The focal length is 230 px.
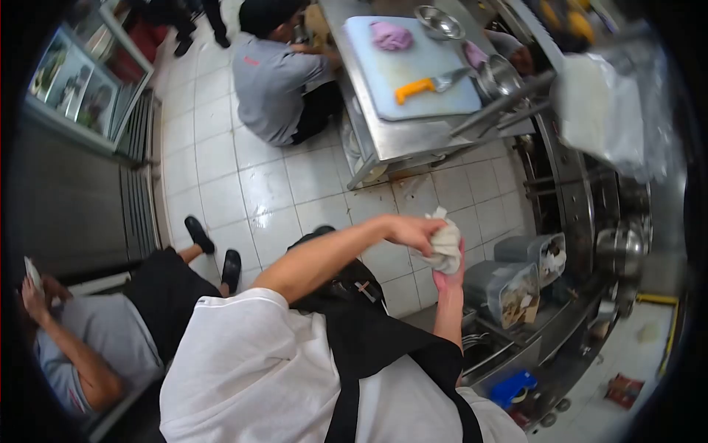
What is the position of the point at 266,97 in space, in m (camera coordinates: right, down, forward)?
(-0.601, -0.788, 1.304)

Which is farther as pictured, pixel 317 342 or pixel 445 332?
pixel 445 332

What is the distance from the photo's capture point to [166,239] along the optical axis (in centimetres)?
113.9

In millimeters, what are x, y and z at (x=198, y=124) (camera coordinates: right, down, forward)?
(-1105, -634, 1231)

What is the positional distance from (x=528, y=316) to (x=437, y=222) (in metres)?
1.165

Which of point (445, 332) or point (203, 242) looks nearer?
point (445, 332)

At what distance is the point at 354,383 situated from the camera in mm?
183

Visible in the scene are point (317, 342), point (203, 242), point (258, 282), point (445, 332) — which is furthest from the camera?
point (203, 242)

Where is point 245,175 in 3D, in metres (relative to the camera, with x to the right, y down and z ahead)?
(-0.687, -0.244, 1.288)

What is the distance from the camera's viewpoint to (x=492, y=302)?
1021mm

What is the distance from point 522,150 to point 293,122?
70.43 inches

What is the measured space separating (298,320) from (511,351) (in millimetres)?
1427

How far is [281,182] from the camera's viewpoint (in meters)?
1.319

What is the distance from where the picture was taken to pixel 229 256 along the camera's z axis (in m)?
1.213

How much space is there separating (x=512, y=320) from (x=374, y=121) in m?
1.304

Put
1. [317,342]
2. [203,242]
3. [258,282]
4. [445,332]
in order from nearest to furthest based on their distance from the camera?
[317,342], [258,282], [445,332], [203,242]

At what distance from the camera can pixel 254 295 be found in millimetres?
258

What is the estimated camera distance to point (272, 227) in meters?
1.285

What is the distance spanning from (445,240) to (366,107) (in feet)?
1.242

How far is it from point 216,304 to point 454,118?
0.698m

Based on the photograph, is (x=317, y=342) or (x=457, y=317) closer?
(x=317, y=342)

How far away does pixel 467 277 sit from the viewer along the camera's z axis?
1.403 m

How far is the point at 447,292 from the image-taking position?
1.478ft
